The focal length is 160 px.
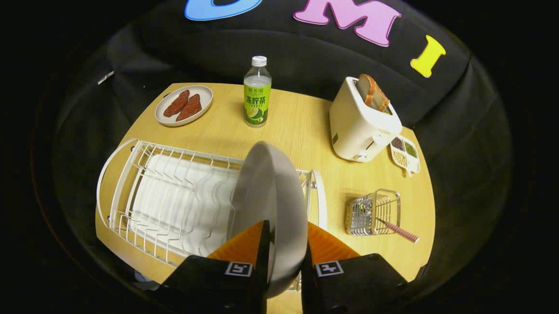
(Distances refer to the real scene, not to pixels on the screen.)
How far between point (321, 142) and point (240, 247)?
38.2cm

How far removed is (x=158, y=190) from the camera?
0.286 m

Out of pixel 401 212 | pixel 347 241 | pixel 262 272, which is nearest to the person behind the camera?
pixel 262 272

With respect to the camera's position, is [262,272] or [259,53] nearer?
[262,272]

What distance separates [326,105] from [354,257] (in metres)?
0.551

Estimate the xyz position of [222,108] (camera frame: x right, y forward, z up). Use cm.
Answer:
(-17.9, 45.5, 17.7)

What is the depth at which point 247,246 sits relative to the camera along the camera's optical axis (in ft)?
0.293

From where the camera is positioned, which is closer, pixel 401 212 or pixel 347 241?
pixel 347 241

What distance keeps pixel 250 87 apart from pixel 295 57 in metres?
0.315

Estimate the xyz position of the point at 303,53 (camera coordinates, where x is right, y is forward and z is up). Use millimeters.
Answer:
(80, 445, 429)

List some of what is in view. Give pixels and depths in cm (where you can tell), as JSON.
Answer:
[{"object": "wooden table", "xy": [300, 125], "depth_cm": 44.9}, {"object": "green-labelled bottle", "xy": [257, 94], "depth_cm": 31.8}, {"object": "white toaster", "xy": [362, 121], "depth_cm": 28.3}, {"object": "pink striped handle", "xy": [399, 231]}, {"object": "pale grey plate", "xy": [272, 197]}, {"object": "small wire basket", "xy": [373, 213]}]

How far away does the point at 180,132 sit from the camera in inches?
15.28

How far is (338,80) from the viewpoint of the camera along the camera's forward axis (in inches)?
21.15

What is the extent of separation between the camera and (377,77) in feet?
1.596

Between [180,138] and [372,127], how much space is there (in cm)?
47.4

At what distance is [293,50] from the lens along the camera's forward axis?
43.8 centimetres

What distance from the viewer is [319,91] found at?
0.603 meters

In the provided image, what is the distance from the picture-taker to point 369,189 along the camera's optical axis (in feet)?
1.184
